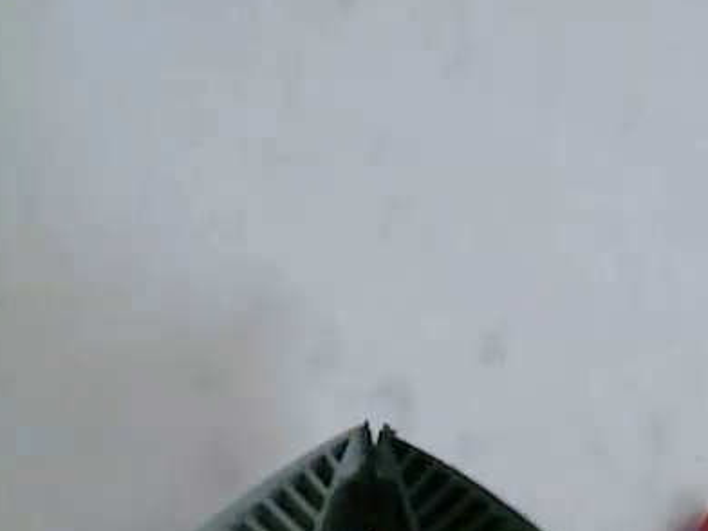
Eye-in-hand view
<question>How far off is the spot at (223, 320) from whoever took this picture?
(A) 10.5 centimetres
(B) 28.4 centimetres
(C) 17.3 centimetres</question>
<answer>(C)</answer>
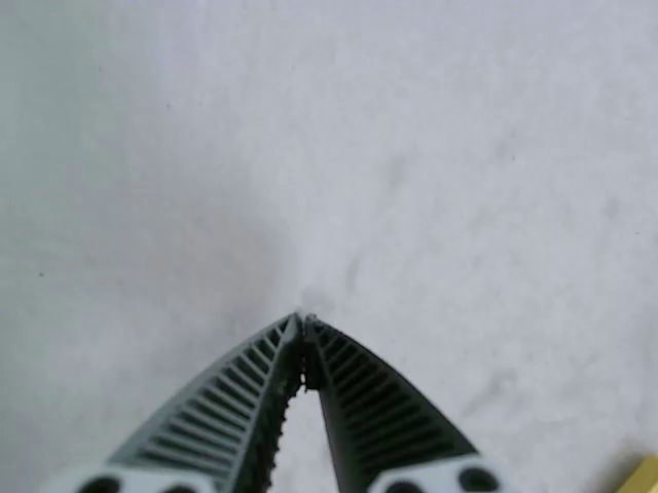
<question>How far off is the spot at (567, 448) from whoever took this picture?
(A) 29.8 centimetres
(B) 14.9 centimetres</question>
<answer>(B)</answer>
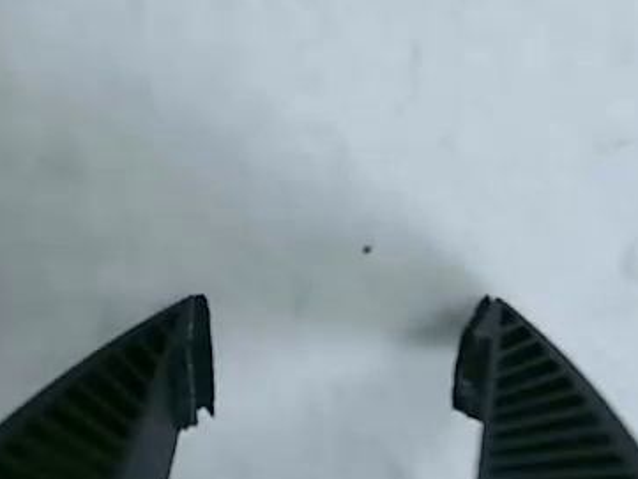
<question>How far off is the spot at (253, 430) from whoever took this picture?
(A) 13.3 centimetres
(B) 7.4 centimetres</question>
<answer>(A)</answer>
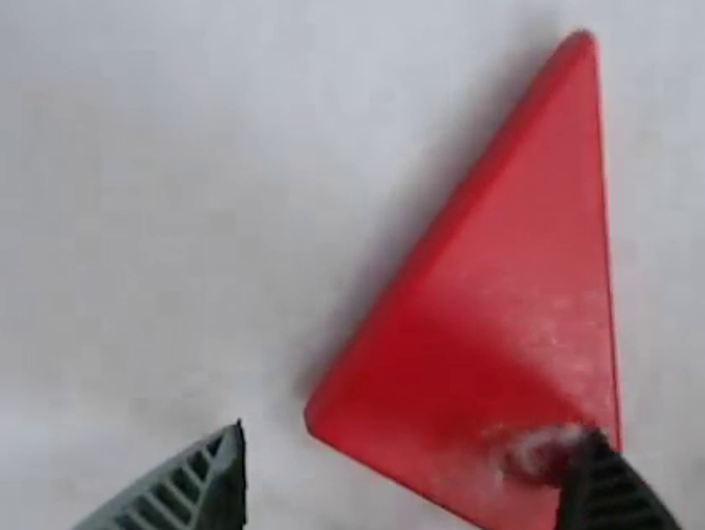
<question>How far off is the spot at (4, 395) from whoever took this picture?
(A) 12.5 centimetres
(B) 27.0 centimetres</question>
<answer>(A)</answer>
